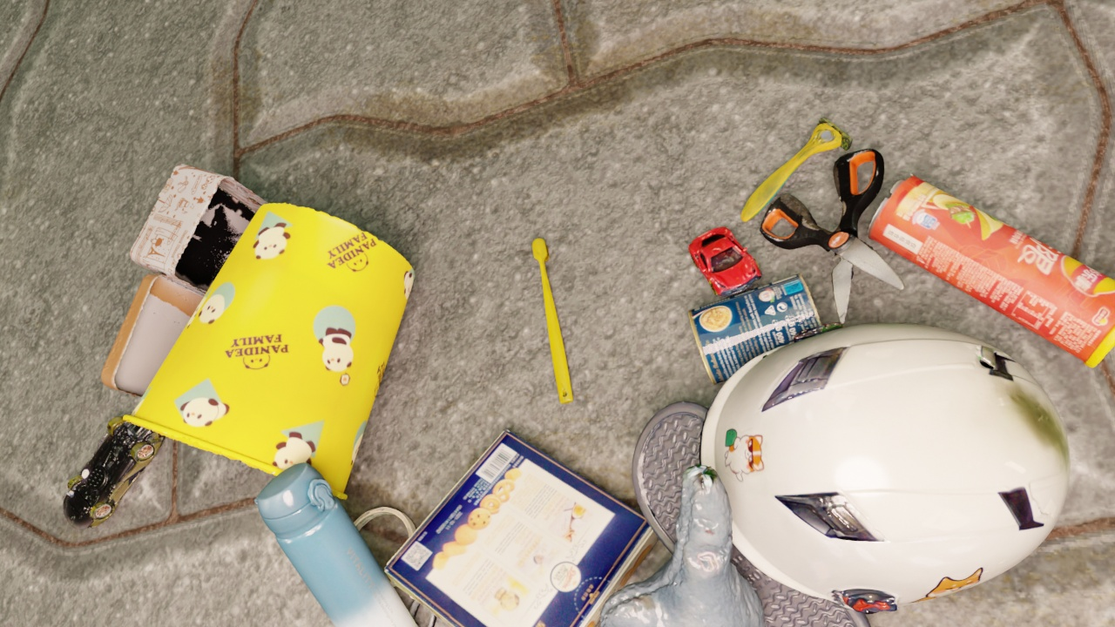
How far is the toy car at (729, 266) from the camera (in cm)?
78.2
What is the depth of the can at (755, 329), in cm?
74.9
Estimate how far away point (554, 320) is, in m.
0.852
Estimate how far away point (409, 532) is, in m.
0.832
